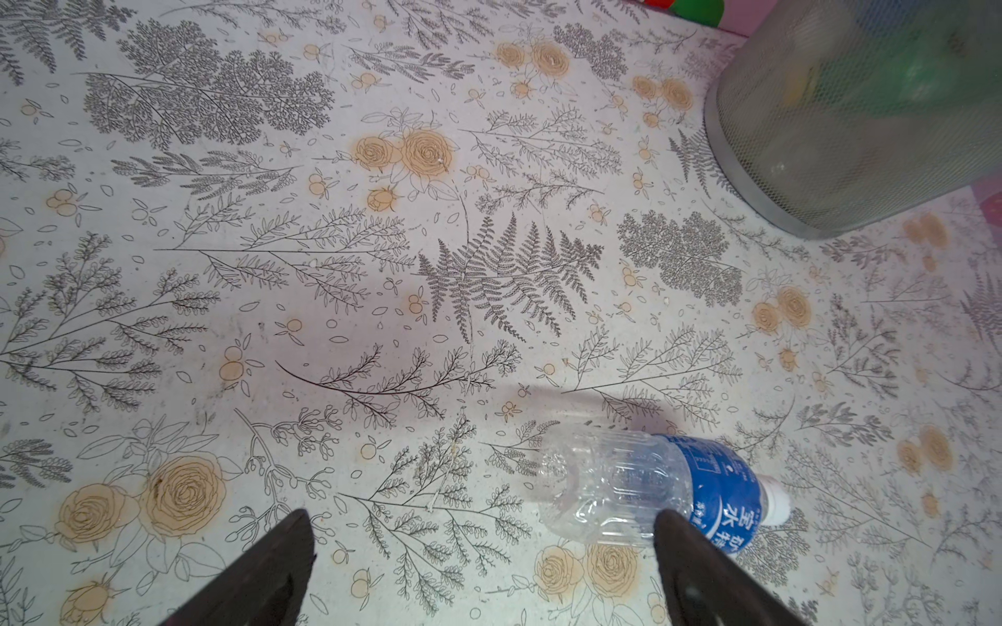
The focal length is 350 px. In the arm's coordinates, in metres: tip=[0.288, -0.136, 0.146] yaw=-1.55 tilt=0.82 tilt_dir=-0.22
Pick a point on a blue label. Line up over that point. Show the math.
Blue label: at (723, 489)
Where the gripper would land: (436, 481)
Gap right in the picture: about 0.152 m
Gap up in the picture: about -0.002 m
Picture right, in the arm's axes = (cos(yaw), sin(yaw)) = (cos(-1.55), sin(-1.55)) = (0.021, -1.000)
Picture up, in the arm's axes = (-sin(yaw), cos(yaw)) = (1.000, 0.021)
Move = gap right * picture right + gap up * picture up = 0.152 * (0.021, -1.000) + (-0.002) * (1.000, 0.021) = (0.001, -0.152) m
Goal = tip + move = (0.288, -0.136) + (0.001, -0.152) = (0.289, -0.288) m
Length of the move = sqrt(0.001^2 + (-0.152)^2) = 0.152 m
Lined up already (within 0.02 m)? 0.152 >= 0.02, so no
